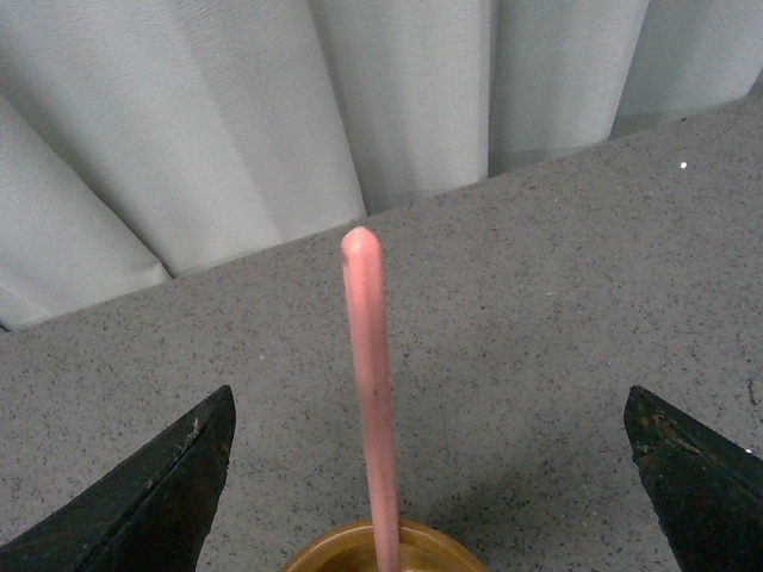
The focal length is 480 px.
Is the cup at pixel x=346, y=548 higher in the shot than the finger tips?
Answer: no
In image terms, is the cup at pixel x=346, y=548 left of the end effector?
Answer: yes
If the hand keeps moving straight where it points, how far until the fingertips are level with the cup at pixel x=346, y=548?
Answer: 1.1 cm
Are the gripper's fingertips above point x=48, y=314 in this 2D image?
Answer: no
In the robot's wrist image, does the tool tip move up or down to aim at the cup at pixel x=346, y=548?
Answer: down
